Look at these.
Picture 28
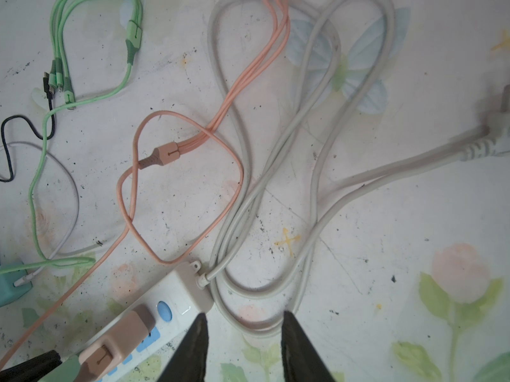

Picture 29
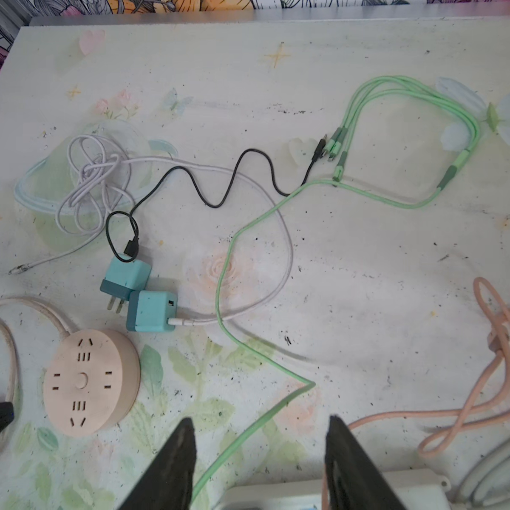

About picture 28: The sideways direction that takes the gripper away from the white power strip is right.
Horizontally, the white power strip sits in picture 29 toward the right.
